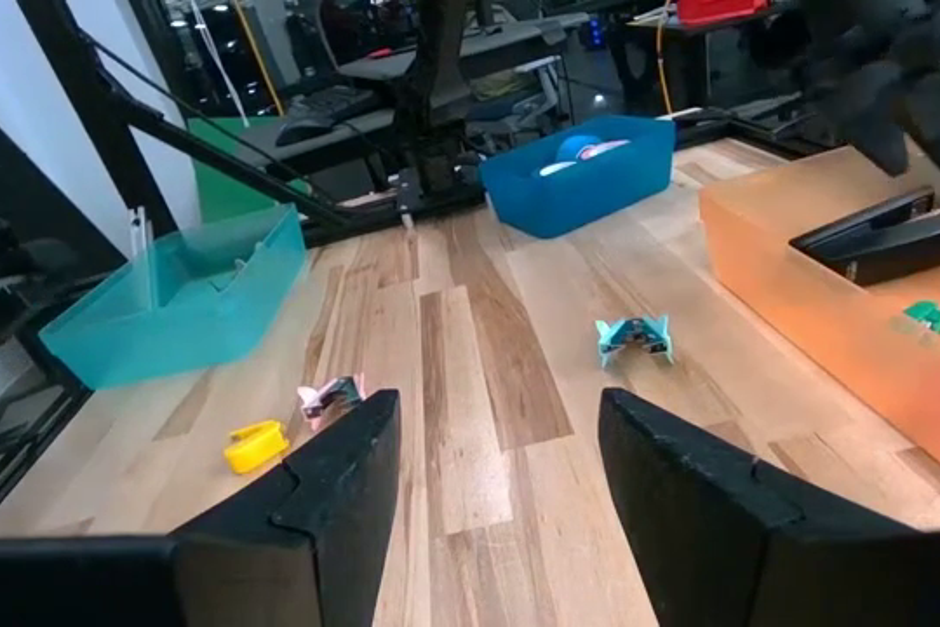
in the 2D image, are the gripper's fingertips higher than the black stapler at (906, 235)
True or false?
False.
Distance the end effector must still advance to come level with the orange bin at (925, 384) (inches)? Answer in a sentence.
The axial distance from the jaws to the orange bin at (925, 384) is 4.6 in.
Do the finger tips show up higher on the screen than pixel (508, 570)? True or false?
True.
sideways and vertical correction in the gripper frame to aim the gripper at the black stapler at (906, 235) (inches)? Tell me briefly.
Move 11.1 in right and 0.9 in down.
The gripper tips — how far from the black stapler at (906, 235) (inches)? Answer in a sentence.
Measured at the fingertips, my distance to the black stapler at (906, 235) is 15.2 in.
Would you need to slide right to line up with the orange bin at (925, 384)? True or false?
true
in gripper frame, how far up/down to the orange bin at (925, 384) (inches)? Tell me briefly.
Move the gripper 2.2 in down.
